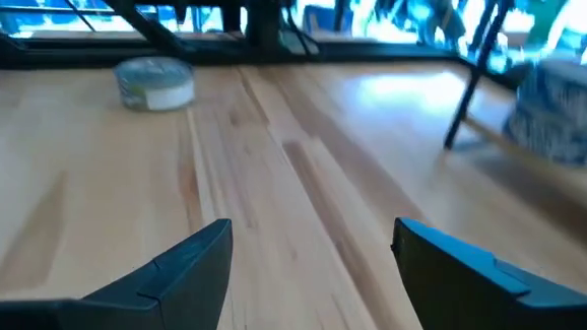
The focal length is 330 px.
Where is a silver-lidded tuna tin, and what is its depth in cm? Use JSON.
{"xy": [154, 77], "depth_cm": 36.4}
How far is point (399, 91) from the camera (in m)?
0.485
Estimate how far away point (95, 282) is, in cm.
19.6
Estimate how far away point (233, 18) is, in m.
0.512
